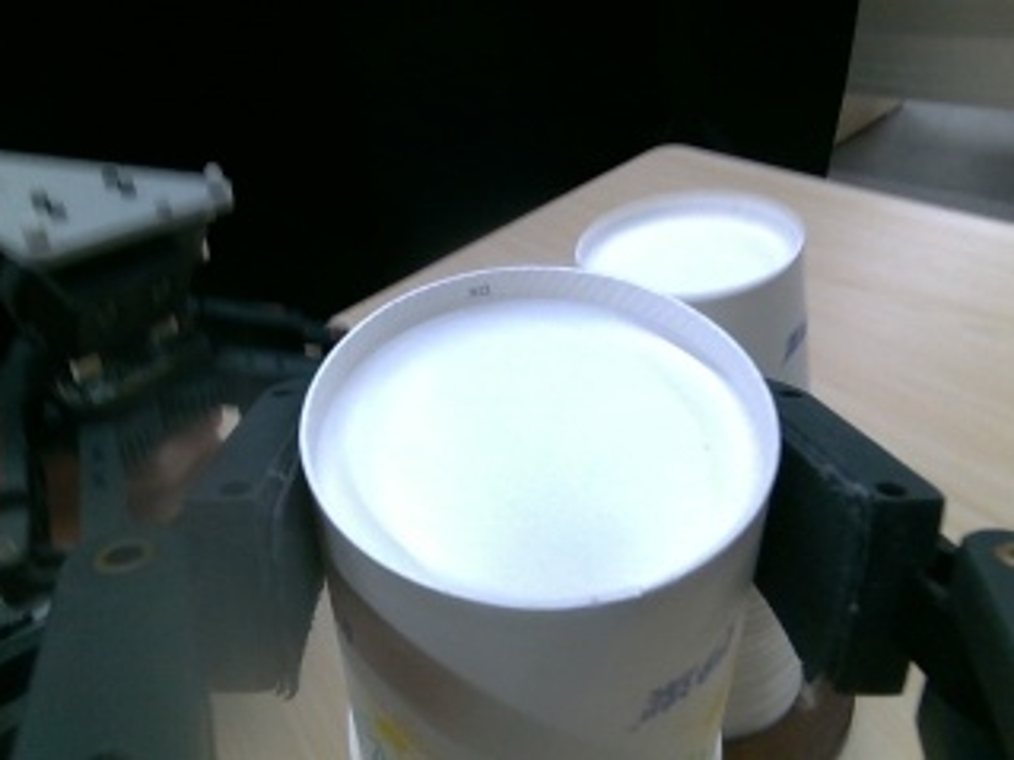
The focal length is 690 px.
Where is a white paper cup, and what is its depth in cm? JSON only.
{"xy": [538, 434], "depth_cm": 8.2}
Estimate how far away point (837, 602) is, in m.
0.075
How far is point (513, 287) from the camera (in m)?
0.098
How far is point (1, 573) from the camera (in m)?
0.166
